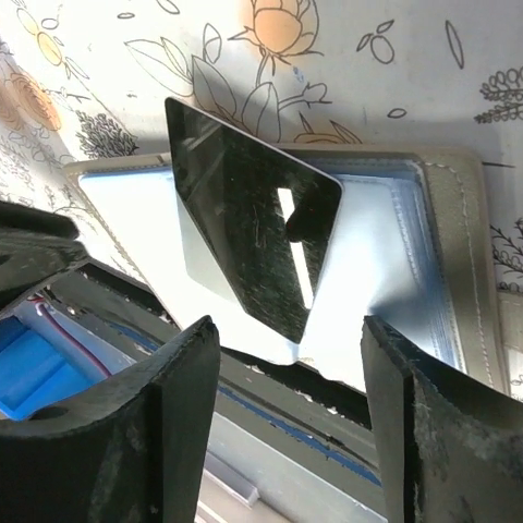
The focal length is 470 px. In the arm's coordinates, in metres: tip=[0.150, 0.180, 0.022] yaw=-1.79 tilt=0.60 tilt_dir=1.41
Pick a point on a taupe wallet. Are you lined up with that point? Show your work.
Taupe wallet: at (505, 320)
Where the gripper would land if lowered straight down: (308, 302)
Gap right in the picture ~ 0.054 m
Gap up in the picture ~ 0.024 m (as if seen from straight overhead; perspective puts the point's pixel below the landing spot)
Picture right, in the arm's axes = (cos(yaw), sin(yaw)) = (cos(-1.79), sin(-1.79)) = (-0.217, -0.976)
Picture up, in the arm's axes = (-sin(yaw), cos(yaw)) = (0.976, -0.217)
Move = gap right * picture right + gap up * picture up = 0.054 * (-0.217, -0.976) + 0.024 * (0.976, -0.217) = (0.012, -0.058) m
New position = tip + move = (0.150, 0.180) + (0.012, -0.058) = (0.162, 0.122) m
Distance to move = sqrt(0.012**2 + (-0.058)**2) = 0.059 m
Lined up (within 0.02 m)? 0.059 >= 0.02, so no
